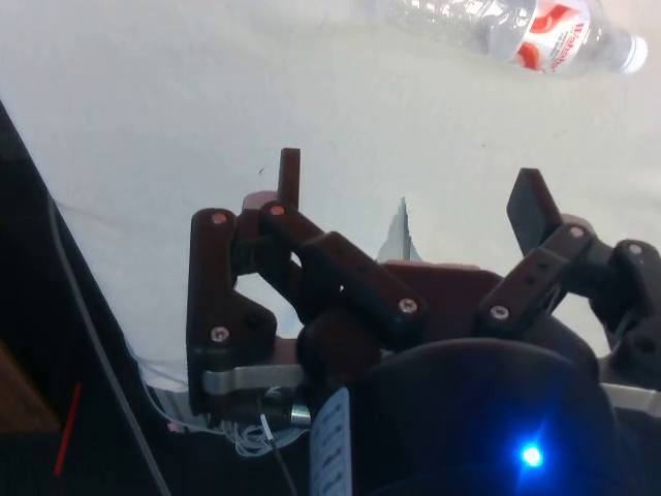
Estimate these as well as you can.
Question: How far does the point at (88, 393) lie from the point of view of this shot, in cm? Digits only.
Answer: 116.3

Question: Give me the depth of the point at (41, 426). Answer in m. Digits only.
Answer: 1.099

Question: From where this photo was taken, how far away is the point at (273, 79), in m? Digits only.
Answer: 0.573

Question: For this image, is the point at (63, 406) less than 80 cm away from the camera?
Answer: No.

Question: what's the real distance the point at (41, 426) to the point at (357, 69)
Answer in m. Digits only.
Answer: 0.878

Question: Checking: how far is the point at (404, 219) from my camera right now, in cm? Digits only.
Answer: 70.1

